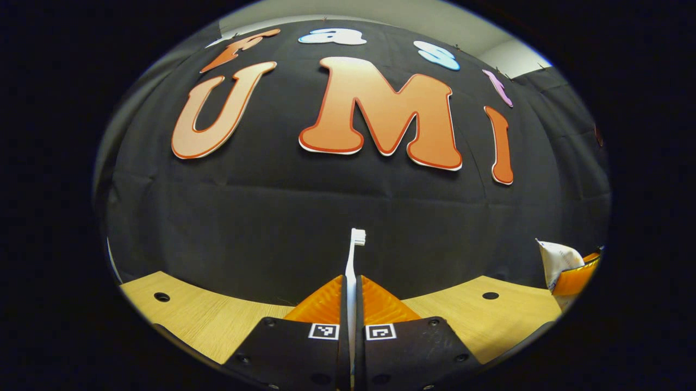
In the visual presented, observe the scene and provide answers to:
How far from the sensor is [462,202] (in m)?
0.38

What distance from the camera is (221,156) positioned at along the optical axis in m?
0.28

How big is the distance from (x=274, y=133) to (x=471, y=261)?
2.142 ft

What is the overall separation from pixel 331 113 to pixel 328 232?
0.867 ft

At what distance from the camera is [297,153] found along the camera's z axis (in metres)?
0.30

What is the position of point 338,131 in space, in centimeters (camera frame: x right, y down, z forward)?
(-1.7, -14.5, 30.9)

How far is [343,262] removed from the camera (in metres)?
0.33

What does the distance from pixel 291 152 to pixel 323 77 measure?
217 mm

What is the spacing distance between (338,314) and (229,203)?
12.33 inches

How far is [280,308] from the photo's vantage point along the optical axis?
0.31m

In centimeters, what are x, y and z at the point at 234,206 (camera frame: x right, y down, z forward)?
(-21.9, 1.7, 28.6)

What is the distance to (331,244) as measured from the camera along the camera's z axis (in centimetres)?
32.4

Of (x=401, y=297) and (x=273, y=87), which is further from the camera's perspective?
(x=401, y=297)

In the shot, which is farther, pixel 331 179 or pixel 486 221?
pixel 486 221

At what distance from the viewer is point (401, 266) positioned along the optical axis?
35.6 centimetres

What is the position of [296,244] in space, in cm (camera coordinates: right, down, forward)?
(-9.7, 9.9, 31.2)

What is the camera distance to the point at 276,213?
30.2cm

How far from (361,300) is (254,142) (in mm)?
335

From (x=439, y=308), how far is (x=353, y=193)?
15.90 inches

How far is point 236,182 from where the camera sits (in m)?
0.28

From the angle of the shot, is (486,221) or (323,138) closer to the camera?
(323,138)
